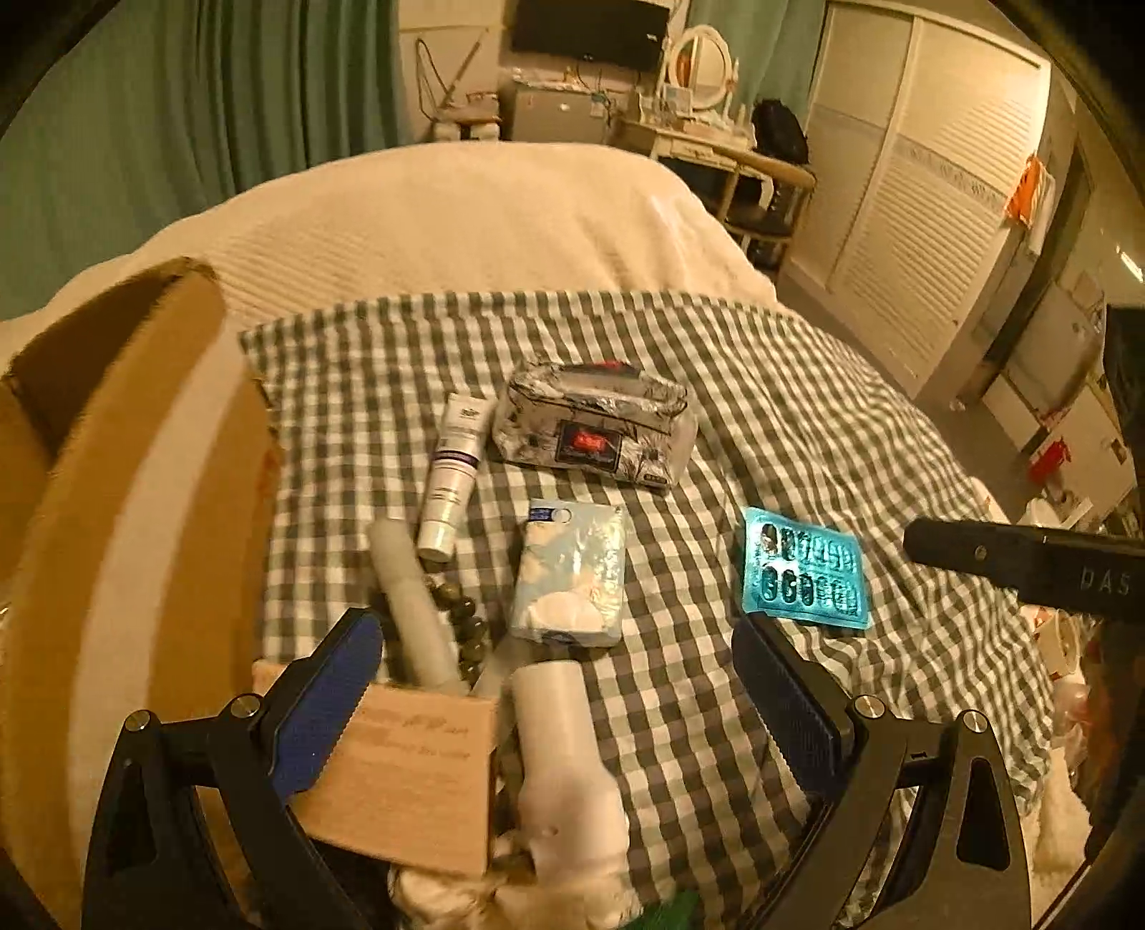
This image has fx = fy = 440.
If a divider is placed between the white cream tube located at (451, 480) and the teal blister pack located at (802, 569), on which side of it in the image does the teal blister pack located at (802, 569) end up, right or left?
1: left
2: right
2

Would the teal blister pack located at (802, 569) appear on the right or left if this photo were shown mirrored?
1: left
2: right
1

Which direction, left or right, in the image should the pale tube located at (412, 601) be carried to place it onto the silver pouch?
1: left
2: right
2

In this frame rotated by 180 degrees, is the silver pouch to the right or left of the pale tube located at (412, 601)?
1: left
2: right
1

